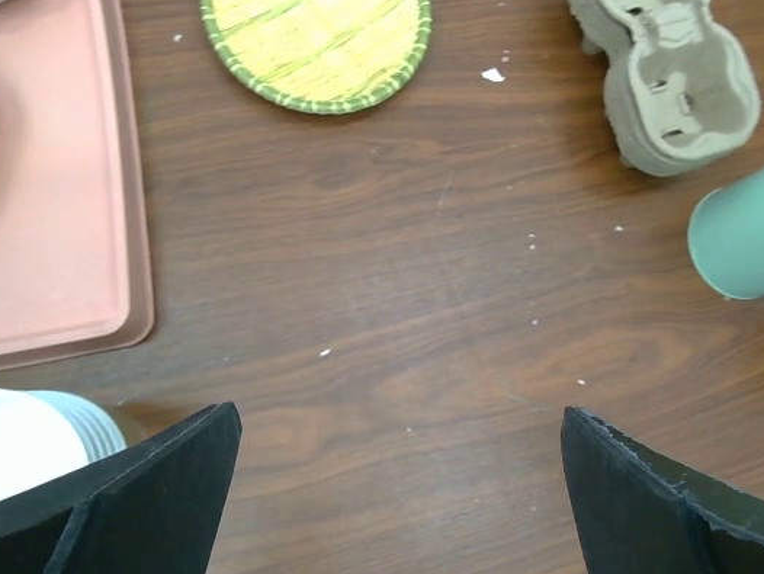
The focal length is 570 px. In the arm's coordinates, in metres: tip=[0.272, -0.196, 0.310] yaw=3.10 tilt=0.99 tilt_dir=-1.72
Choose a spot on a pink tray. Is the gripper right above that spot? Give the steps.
Pink tray: at (53, 278)
Where the gripper would land: (346, 409)
Error right in the picture: about -0.206 m
Error up in the picture: about 0.089 m
Picture right, in the arm's axes = (cos(yaw), sin(yaw)) = (cos(3.10), sin(3.10)) = (-0.999, 0.042)
Picture up, in the arm's axes = (-sin(yaw), cos(yaw)) = (-0.042, -0.999)
Move = error right * picture right + error up * picture up = -0.206 * (-0.999, 0.042) + 0.089 * (-0.042, -0.999) = (0.202, -0.098) m
Goal = tip + move = (0.272, -0.196) + (0.202, -0.098) = (0.474, -0.294) m
Distance to move = sqrt(0.202^2 + (-0.098)^2) = 0.225 m
Lined up (within 0.02 m)? 0.225 >= 0.02, so no
